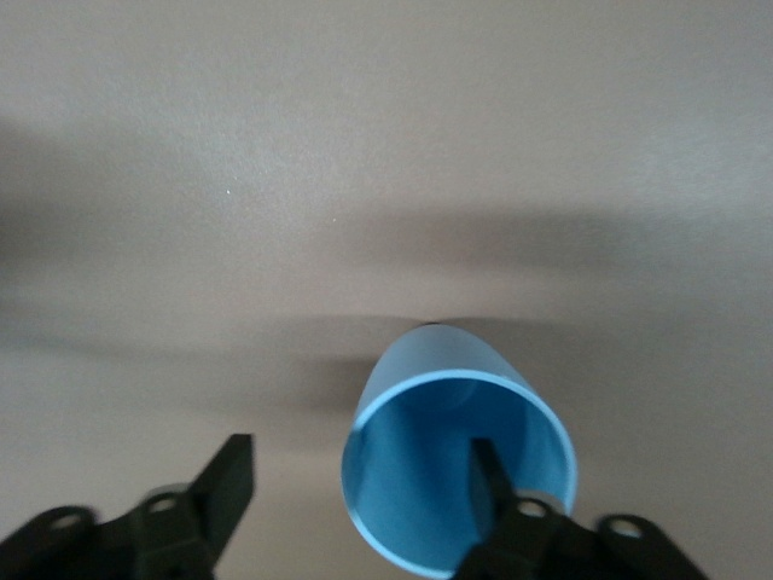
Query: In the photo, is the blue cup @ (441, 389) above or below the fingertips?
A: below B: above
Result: B
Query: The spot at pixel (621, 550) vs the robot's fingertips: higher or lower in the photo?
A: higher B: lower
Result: B
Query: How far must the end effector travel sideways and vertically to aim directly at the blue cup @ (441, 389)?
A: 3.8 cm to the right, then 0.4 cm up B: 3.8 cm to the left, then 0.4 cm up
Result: A
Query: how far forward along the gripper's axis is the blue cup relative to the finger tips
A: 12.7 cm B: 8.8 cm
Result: B
